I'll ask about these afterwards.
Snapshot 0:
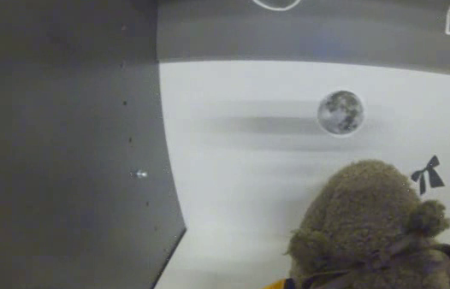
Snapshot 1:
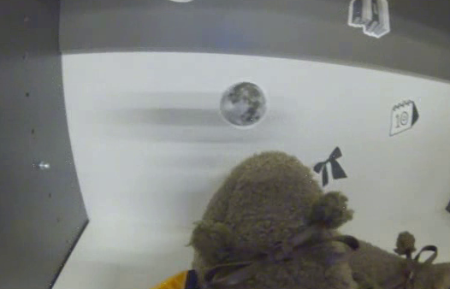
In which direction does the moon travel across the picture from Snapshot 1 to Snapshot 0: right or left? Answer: Right
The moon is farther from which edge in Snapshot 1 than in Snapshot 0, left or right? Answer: Right
